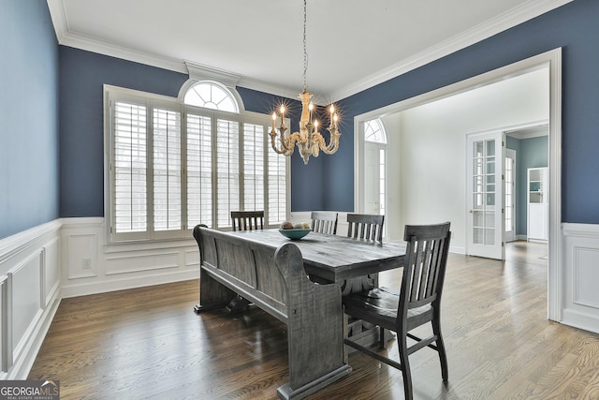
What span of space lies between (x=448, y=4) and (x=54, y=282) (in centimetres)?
481

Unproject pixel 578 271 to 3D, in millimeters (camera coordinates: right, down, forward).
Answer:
(2446, 623, 2668)

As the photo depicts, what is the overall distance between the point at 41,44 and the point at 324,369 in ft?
11.2

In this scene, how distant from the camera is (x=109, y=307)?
3.21m

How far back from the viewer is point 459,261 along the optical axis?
5.32 meters

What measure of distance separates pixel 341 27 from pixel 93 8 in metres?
2.50

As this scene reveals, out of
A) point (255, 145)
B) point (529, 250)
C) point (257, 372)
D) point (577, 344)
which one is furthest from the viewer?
point (529, 250)

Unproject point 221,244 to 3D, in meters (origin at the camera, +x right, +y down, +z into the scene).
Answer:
(-0.71, 0.40, 2.76)

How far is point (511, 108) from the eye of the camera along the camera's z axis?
544 centimetres

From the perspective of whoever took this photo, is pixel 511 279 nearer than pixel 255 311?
No

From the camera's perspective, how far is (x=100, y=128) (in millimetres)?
3713

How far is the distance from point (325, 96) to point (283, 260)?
4.48 meters

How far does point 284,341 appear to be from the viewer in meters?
2.45

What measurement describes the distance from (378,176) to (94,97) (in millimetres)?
5388

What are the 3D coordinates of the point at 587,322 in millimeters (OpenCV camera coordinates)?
(2465, 1050, 2609)

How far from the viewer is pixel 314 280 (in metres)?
2.43

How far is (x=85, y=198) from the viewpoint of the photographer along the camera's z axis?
364 centimetres

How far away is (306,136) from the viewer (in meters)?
2.68

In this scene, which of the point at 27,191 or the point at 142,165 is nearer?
the point at 27,191

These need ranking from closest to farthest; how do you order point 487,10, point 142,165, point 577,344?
point 577,344 → point 487,10 → point 142,165

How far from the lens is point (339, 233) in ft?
17.9

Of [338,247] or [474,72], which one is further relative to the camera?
[474,72]

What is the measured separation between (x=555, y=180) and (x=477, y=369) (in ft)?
6.19
